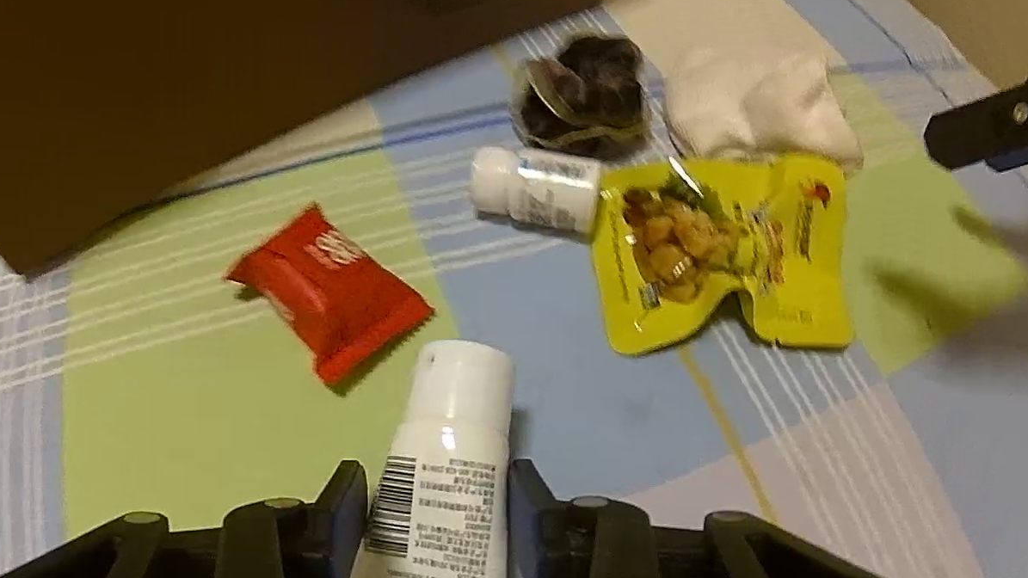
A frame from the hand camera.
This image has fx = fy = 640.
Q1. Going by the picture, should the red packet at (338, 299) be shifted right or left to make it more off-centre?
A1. left

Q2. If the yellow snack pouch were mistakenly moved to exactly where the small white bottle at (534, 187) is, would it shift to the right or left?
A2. left

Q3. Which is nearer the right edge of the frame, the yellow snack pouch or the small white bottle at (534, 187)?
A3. the yellow snack pouch

